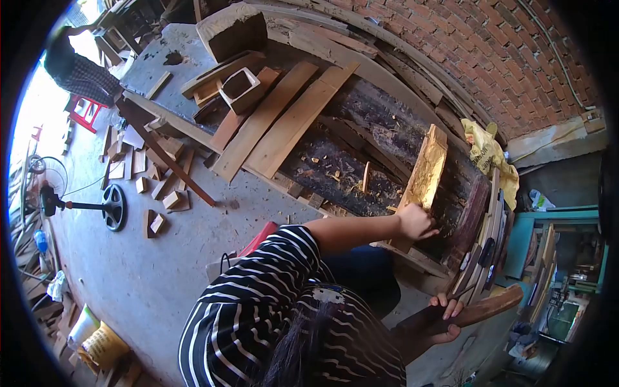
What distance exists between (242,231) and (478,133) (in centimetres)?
166.2

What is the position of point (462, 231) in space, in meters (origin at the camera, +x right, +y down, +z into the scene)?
(0.499, 0.122, 0.506)

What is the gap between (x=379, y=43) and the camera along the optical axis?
0.961 meters

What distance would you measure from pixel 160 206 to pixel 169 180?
19.7 cm

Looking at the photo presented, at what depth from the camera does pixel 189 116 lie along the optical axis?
0.489 m

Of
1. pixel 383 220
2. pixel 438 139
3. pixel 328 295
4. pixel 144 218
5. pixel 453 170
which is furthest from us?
pixel 144 218

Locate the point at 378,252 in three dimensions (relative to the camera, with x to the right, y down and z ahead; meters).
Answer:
(0.246, 0.213, 0.676)

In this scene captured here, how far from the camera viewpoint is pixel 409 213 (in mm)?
431

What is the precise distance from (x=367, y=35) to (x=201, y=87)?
3.687 feet

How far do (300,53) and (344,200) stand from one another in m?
0.502

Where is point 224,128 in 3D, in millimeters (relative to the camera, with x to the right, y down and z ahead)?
(-234, -176, 476)

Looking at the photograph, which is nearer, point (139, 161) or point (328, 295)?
point (328, 295)

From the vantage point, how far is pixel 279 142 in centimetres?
48.8

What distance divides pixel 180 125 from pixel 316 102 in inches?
18.73

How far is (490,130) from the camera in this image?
0.962 metres

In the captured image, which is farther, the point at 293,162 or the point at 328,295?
the point at 293,162

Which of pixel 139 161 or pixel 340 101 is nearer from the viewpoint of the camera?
pixel 340 101

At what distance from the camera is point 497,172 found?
0.541 m

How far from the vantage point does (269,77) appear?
491mm

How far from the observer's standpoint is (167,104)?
1.582 ft

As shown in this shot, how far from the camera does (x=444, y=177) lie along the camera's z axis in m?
0.545

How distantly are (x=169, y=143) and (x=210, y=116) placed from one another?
832 mm

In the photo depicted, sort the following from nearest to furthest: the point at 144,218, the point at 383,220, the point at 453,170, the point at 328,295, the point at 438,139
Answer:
1. the point at 328,295
2. the point at 383,220
3. the point at 438,139
4. the point at 453,170
5. the point at 144,218
